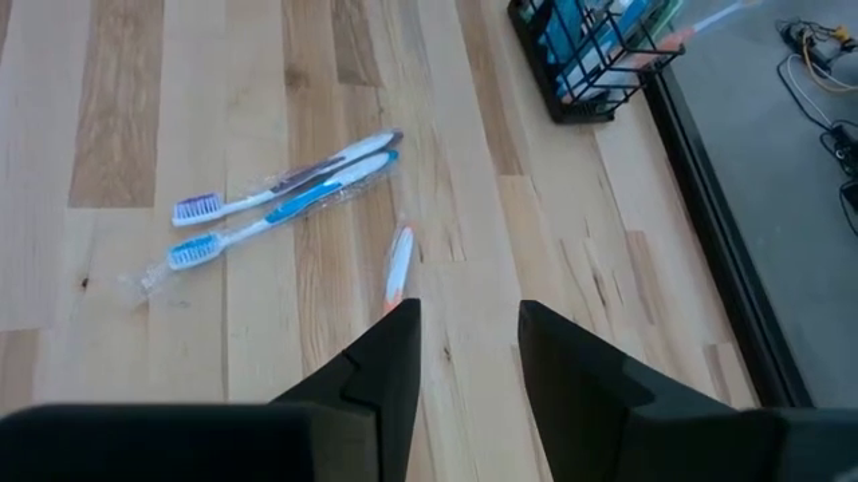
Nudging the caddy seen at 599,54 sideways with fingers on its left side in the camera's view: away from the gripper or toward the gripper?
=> away from the gripper
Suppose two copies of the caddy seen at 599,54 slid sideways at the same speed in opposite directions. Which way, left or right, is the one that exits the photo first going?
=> right
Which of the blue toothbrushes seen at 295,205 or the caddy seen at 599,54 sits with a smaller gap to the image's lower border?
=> the blue toothbrushes
